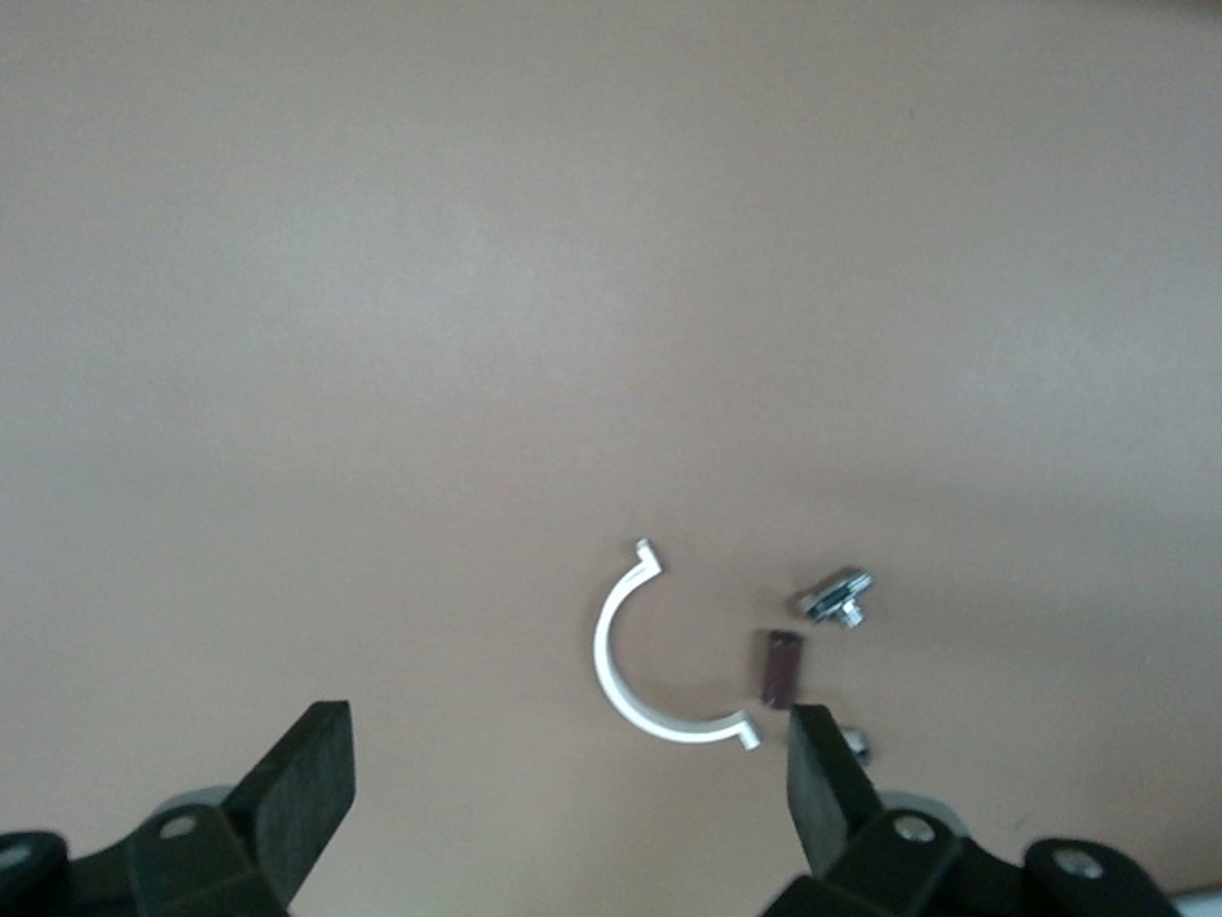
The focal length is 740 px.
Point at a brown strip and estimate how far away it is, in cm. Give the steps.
Location: (778, 669)
Opposite edges: (776, 707), (787, 633)
Apparent size = sqrt((787 - 776)**2 + (707 - 633)**2) = 75 px
Actual size ~ 6.3 cm
Distance from the camera = focal length * actual size / apparent size = 740 * 6.3 / 75 = 62.2 cm
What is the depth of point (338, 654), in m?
0.672
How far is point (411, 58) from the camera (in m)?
0.602
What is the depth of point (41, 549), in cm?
68.4
